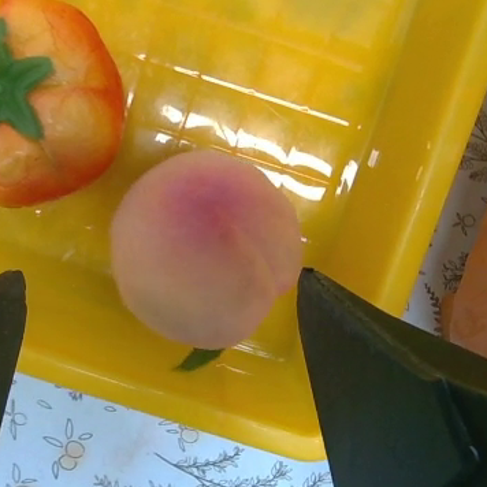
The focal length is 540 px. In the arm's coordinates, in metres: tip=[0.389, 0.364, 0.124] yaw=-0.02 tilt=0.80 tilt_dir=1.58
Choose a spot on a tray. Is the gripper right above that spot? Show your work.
Tray: at (309, 29)
Where the gripper would land: (171, 237)
Gap right in the picture ≈ 0.062 m
Gap up in the picture ≈ 0.095 m
Picture right, in the arm's axes = (cos(yaw), sin(yaw)) = (cos(-0.02), sin(-0.02)) = (1.000, -0.020)
Picture up, in the arm's axes = (-sin(yaw), cos(yaw)) = (0.020, 1.000)
Move = gap right · picture right + gap up · picture up = 0.062 · (1.000, -0.020) + 0.095 · (0.020, 1.000) = (0.064, 0.094) m
Target = tip + move = (0.389, 0.364) + (0.064, 0.094) = (0.453, 0.458) m
Length of the move = √(0.064² + 0.094²) = 0.114 m
Lined up (within 0.02 m)? 0.114 ≥ 0.02, so no
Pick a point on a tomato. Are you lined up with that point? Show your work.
Tomato: at (23, 90)
Where the gripper would land: (171, 237)
Gap right in the picture ≈ -0.048 m
Gap up in the picture ≈ 0.058 m
Picture right, in the arm's axes = (cos(yaw), sin(yaw)) = (cos(-0.02), sin(-0.02)) = (1.000, -0.020)
Picture up, in the arm's axes = (-sin(yaw), cos(yaw)) = (0.020, 1.000)
Move = gap right · picture right + gap up · picture up = -0.048 · (1.000, -0.020) + 0.058 · (0.020, 1.000) = (-0.047, 0.059) m
Target = tip + move = (0.389, 0.364) + (-0.047, 0.059) = (0.342, 0.423) m
Length of the move = √((-0.047)² + 0.059²) = 0.075 m
Lined up (within 0.02 m)? 0.075 ≥ 0.02, so no
